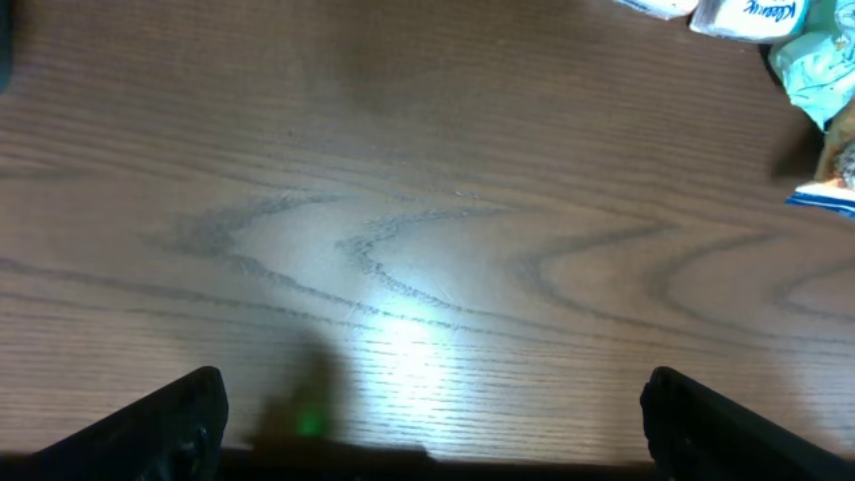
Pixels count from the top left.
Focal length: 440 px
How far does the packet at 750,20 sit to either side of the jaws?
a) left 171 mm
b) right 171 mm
b)
